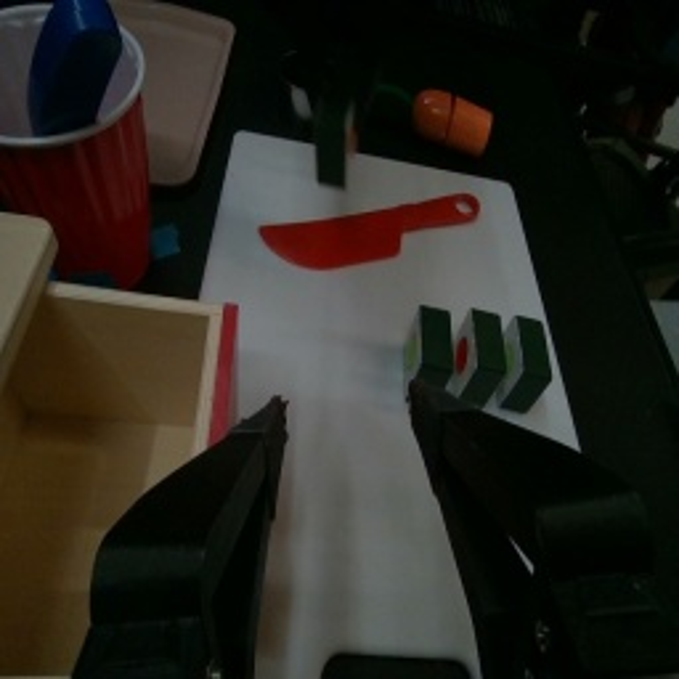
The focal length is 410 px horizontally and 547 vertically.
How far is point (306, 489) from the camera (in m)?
0.243
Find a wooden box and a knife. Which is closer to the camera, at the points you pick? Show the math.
Wooden box: pixel (104, 393), depth ≈ 21.3 cm
Knife: pixel (364, 237), depth ≈ 33.6 cm
Depths: 21.3 < 33.6
Closer to the camera: wooden box
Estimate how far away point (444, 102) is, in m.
0.390
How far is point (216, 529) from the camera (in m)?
0.076
